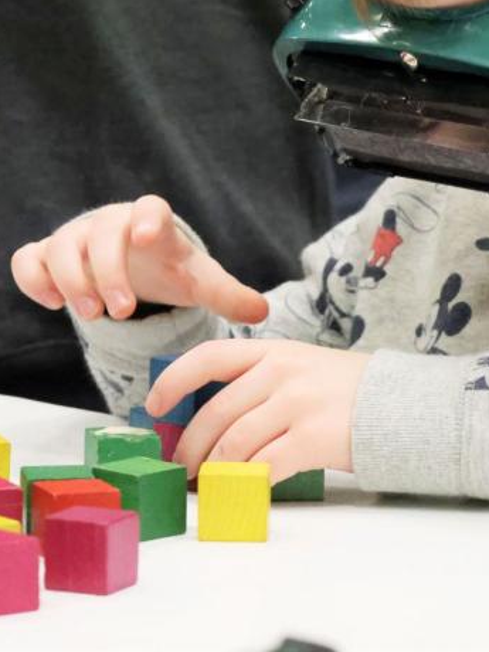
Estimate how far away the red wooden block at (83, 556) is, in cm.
134.8
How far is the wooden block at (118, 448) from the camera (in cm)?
150.2
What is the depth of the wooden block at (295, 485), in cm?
150.0
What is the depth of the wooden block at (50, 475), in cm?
143.2
